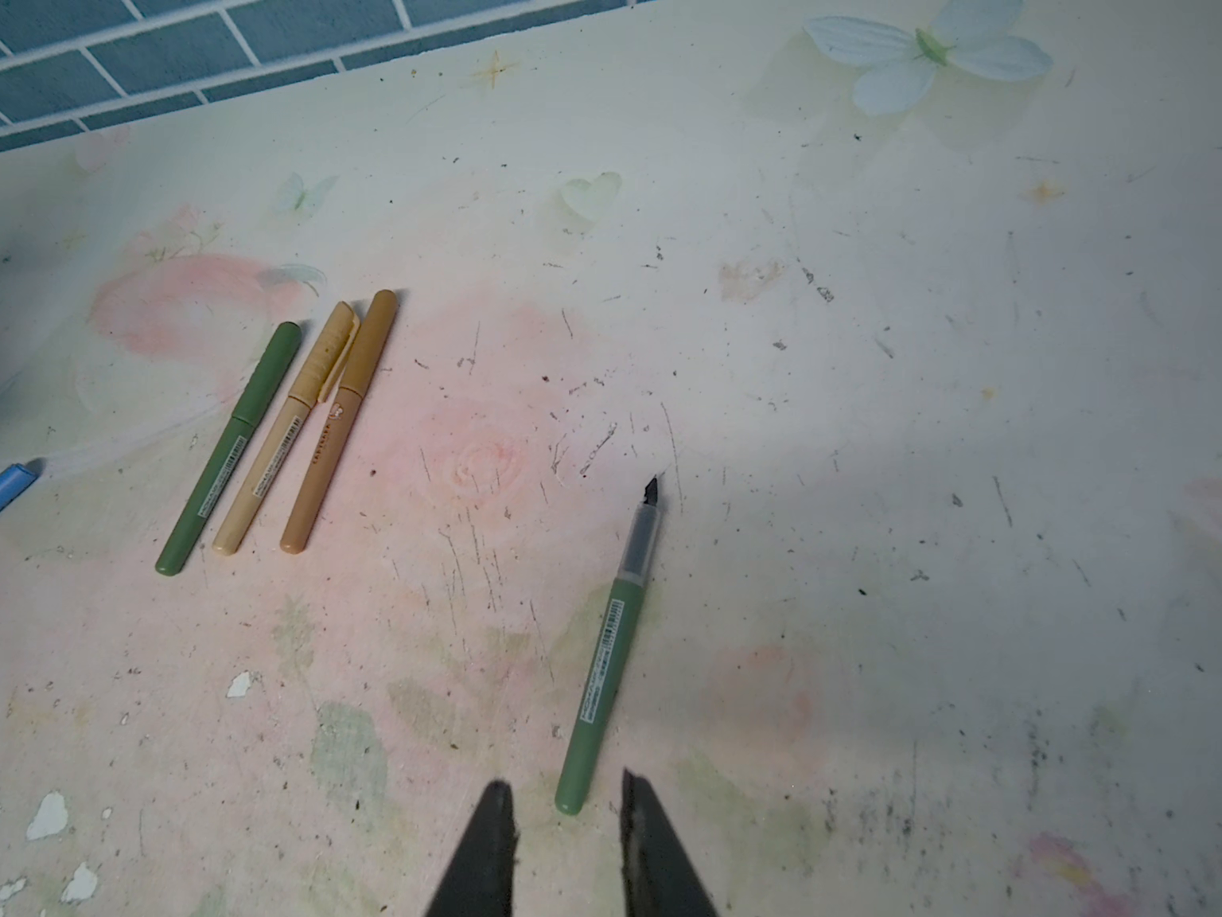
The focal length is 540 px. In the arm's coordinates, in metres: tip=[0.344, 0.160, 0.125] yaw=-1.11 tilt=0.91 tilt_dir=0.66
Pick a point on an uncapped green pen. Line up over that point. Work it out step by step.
Uncapped green pen: at (604, 661)
Going straight down, the gripper lands at: (630, 780)
Offset right in the picture ~ -0.006 m
Offset up in the picture ~ 0.038 m
Picture right, in the arm's axes = (cos(yaw), sin(yaw)) = (cos(-1.11), sin(-1.11)) = (0.445, -0.896)
Picture up, in the arm's axes = (-sin(yaw), cos(yaw)) = (0.896, 0.445)
Move = offset right * picture right + offset up * picture up = -0.006 * (0.445, -0.896) + 0.038 * (0.896, 0.445) = (0.031, 0.022) m
Goal = tip + move = (0.344, 0.160) + (0.031, 0.022) = (0.375, 0.182) m
Distance to move = sqrt(0.031**2 + 0.022**2) = 0.038 m
Lined up before moving (within 0.02 m)? 0.038 >= 0.02, so no
